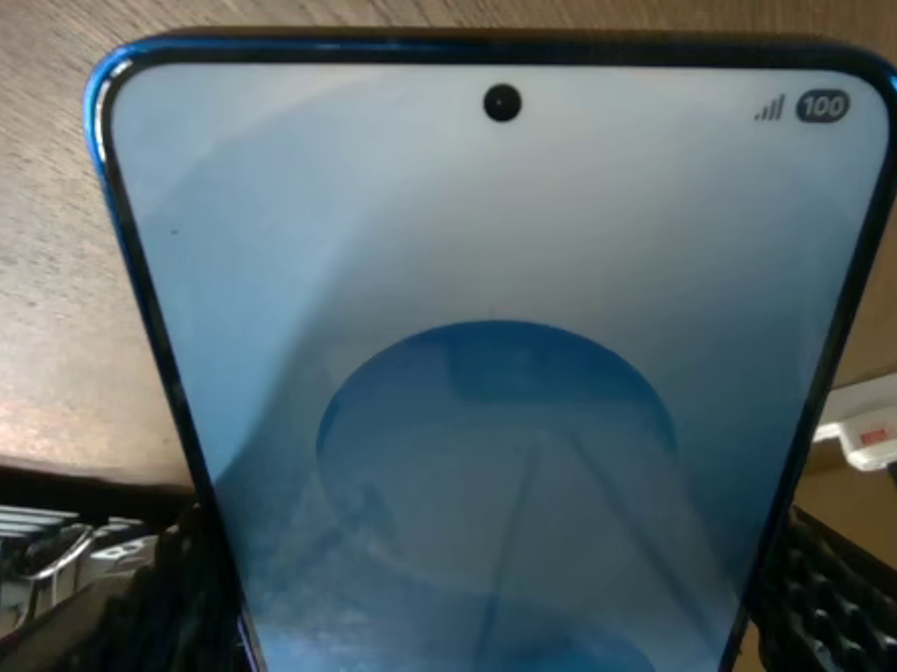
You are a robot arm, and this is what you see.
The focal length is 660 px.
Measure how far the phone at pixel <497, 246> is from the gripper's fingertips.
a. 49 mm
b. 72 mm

a.

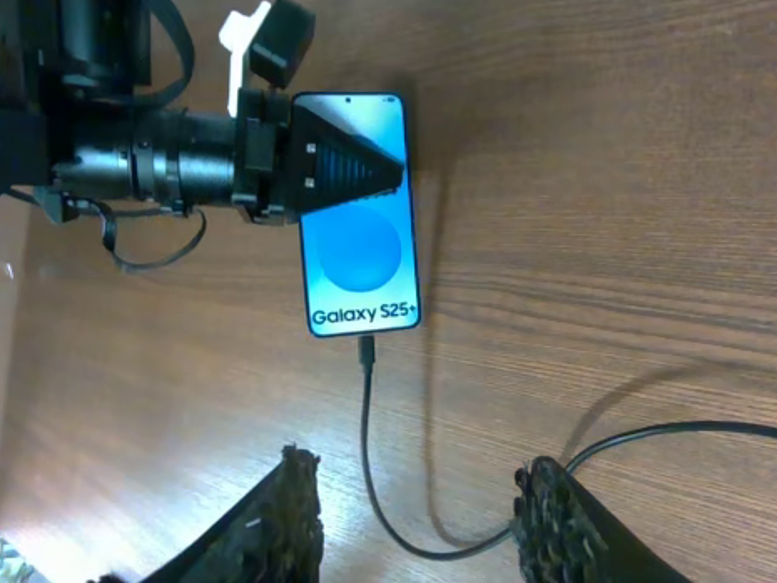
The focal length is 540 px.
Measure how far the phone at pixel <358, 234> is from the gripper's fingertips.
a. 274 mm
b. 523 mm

a.

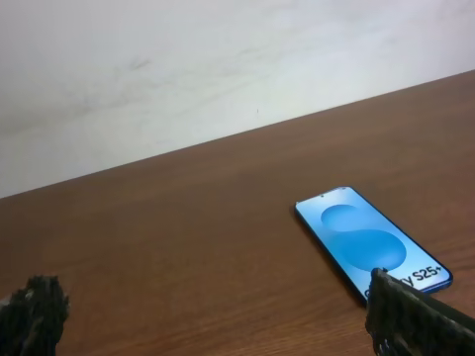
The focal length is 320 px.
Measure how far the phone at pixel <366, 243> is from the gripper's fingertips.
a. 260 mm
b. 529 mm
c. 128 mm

a.

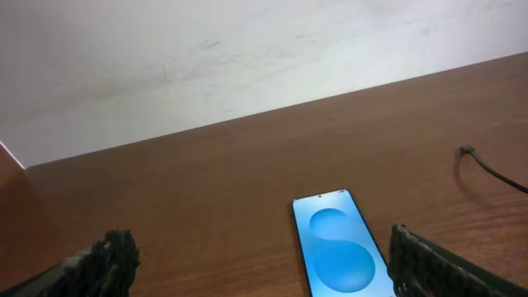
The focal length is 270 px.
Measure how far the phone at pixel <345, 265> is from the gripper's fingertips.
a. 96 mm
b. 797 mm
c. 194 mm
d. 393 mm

c.

